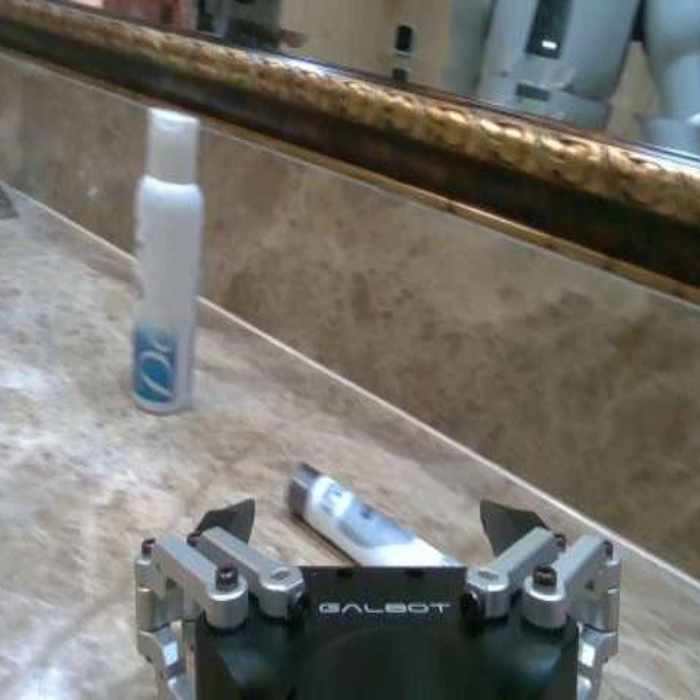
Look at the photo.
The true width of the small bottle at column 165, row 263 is 3.6 centimetres.
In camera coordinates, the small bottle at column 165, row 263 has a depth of 28.3 centimetres.
